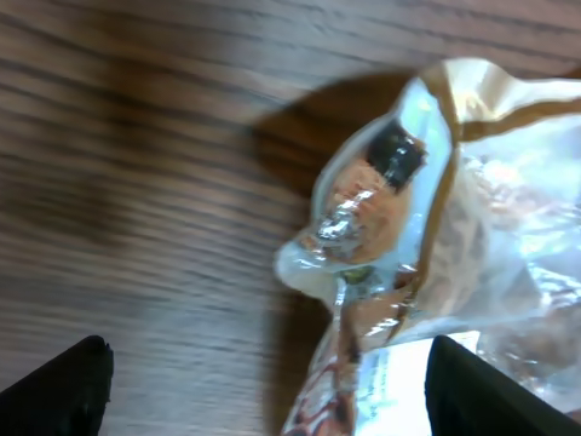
- the packet at (473, 240) lateral side relative to the gripper: right
- gripper approach distance the packet at (473, 240): 1 inch
